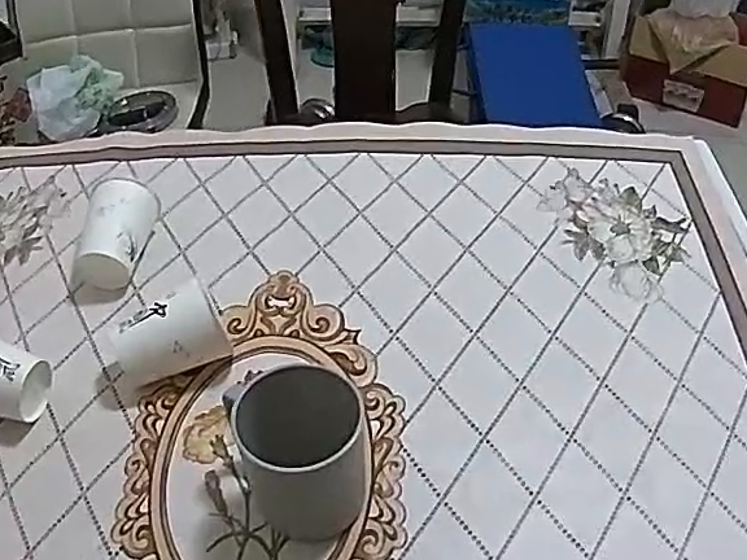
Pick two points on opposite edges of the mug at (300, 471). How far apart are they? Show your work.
Real span ≈ 11.6 cm
Edge pixels: (292, 365), (306, 539)
Span in the image = √((306 - 292)² + (539 - 365)²) = 175 px
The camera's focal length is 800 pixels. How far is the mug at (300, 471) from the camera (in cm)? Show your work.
Distance = focal length × real span / span in the image = 800 × 11.6 / 175 = 53.0 cm
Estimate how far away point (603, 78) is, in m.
2.273
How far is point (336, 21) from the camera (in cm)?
130.8
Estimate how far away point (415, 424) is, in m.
0.596
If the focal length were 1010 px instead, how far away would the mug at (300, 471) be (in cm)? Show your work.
Distance = focal length × real span / span in the image = 1010 × 11.6 / 175 = 66.9 cm
